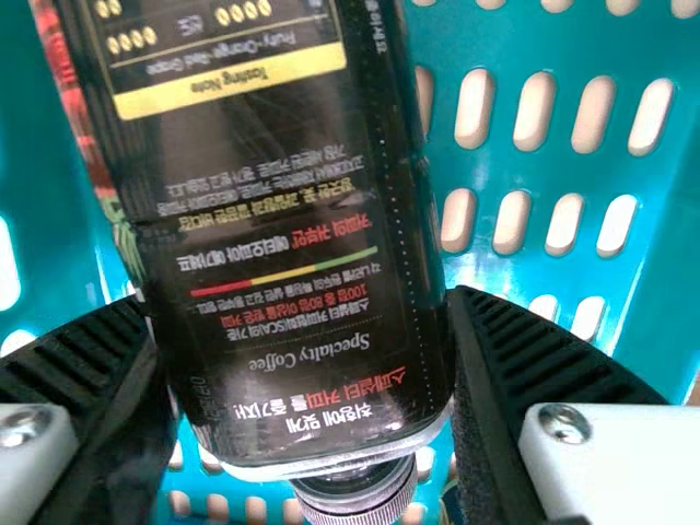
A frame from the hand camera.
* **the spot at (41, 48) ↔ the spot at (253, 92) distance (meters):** 0.086
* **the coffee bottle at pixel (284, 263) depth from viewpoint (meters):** 0.078
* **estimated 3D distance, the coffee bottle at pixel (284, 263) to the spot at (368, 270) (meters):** 0.016
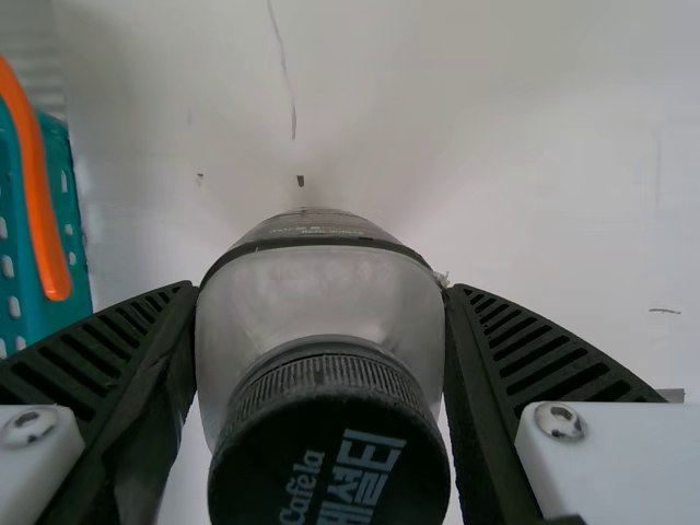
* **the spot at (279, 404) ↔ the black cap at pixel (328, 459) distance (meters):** 0.015
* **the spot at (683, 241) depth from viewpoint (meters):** 0.283
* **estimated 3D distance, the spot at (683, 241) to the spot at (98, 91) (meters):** 0.376
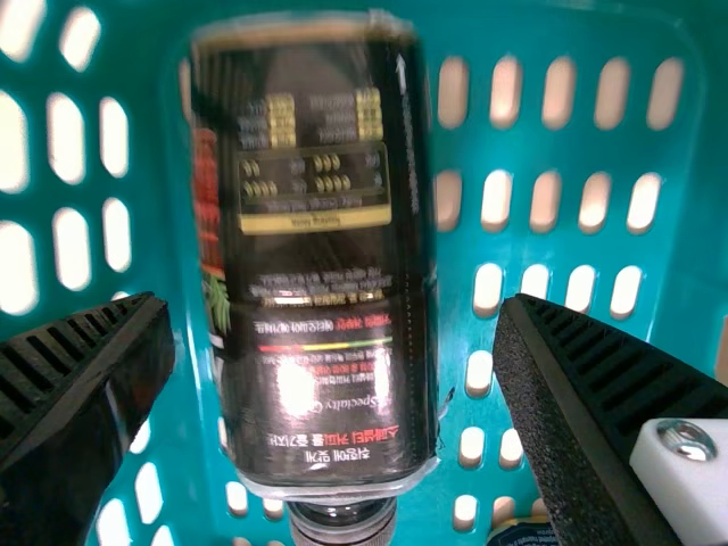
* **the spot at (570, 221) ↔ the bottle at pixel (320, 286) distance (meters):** 0.109
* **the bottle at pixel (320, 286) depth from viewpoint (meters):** 0.102
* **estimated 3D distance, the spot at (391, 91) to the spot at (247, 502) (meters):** 0.201
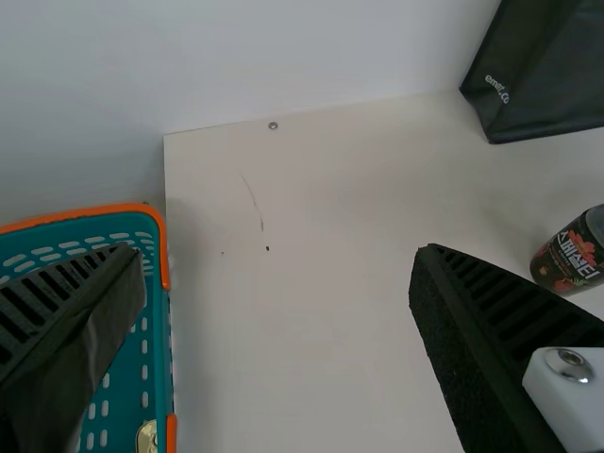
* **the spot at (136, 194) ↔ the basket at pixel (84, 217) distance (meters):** 0.217
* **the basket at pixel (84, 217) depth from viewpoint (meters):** 0.457
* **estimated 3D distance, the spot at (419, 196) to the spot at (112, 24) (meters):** 0.432
